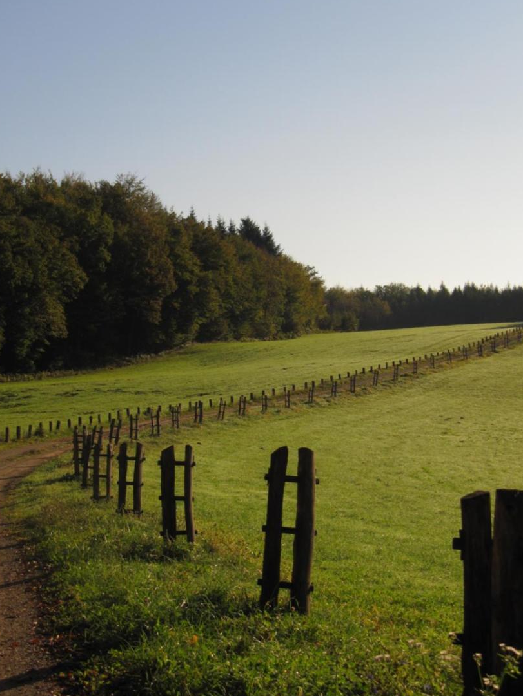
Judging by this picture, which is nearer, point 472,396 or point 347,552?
point 347,552

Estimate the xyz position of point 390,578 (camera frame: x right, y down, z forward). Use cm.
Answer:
(261, 467, 1388)

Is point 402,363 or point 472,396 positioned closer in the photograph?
point 472,396

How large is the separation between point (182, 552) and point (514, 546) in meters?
8.26

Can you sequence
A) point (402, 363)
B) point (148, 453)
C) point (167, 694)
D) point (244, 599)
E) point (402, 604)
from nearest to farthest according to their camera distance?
1. point (167, 694)
2. point (244, 599)
3. point (402, 604)
4. point (148, 453)
5. point (402, 363)

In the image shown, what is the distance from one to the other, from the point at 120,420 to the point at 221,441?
625 cm

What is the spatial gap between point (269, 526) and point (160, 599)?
1791mm

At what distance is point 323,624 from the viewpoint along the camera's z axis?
8.59m

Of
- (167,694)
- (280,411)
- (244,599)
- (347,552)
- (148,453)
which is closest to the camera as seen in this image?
(167,694)

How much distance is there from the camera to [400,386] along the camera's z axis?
181 ft

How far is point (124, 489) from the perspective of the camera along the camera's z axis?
18059 mm

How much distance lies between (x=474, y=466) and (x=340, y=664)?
79.0 ft

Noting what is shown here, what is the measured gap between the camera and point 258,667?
6951 mm

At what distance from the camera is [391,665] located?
278 inches

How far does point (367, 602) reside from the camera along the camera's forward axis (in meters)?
11.3

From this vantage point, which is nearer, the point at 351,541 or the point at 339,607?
the point at 339,607

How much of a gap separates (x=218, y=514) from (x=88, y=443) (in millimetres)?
5915

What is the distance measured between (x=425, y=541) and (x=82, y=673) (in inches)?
497

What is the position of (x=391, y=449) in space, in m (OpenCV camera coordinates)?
(6.34, 5.00, 33.65)

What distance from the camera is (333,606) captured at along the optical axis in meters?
10.2

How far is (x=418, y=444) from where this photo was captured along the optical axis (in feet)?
115

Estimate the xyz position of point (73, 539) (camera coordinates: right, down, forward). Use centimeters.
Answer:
(-373, 381, 1353)

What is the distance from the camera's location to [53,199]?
74.9 metres
